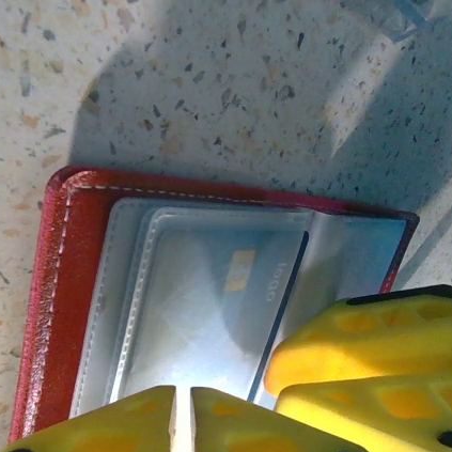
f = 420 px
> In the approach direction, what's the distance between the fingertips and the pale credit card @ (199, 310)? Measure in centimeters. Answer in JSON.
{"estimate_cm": 2.1}
